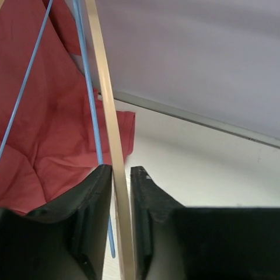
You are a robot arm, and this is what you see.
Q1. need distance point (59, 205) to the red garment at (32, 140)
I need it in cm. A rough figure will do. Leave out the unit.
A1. 51

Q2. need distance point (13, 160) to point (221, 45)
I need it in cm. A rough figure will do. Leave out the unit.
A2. 47

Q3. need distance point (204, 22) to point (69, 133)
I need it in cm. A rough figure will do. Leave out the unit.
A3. 38

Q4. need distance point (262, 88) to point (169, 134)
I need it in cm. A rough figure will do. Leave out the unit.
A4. 23

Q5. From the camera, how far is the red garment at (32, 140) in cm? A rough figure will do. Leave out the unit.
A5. 53

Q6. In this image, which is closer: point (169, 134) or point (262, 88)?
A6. point (262, 88)

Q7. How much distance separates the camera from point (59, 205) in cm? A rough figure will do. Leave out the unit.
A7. 8

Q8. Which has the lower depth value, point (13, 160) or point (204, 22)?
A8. point (204, 22)

